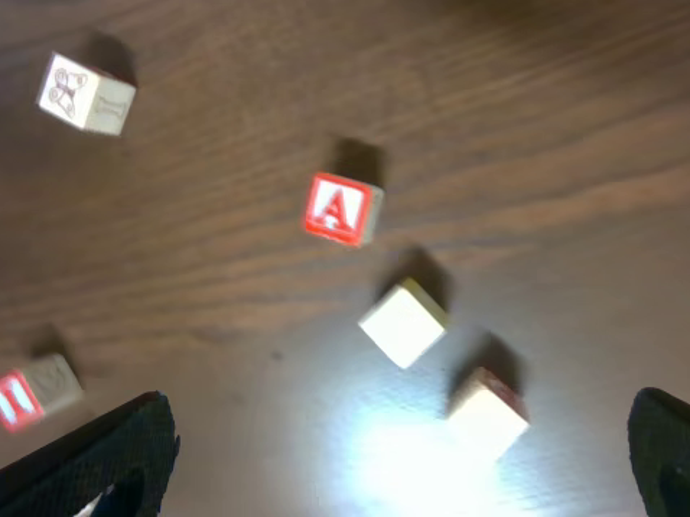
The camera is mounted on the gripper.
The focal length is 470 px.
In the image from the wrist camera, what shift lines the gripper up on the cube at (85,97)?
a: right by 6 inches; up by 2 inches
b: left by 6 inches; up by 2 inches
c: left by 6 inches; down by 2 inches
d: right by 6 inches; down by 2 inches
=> b: left by 6 inches; up by 2 inches
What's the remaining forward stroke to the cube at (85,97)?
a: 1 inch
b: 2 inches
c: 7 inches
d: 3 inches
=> c: 7 inches
